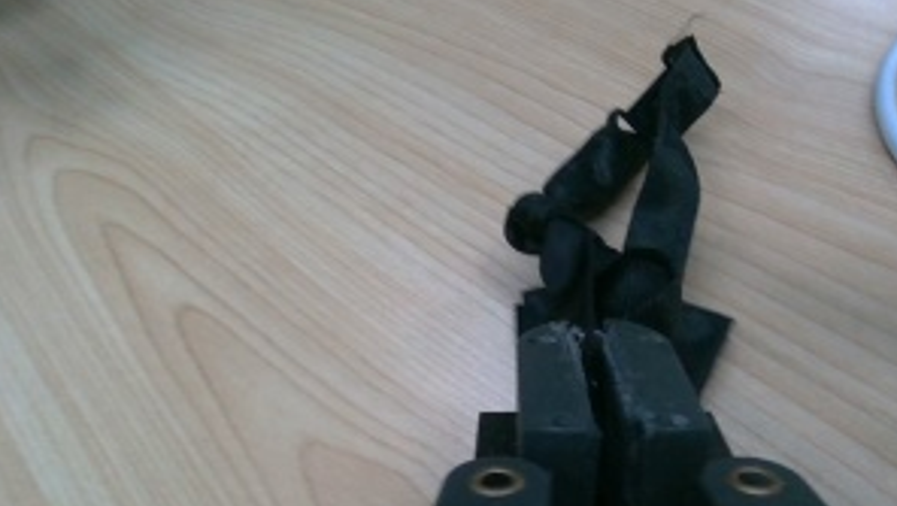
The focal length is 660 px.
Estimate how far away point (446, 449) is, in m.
0.136
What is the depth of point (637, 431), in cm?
7.6
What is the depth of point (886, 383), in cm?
13.4
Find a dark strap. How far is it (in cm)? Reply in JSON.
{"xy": [610, 283], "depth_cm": 13.2}
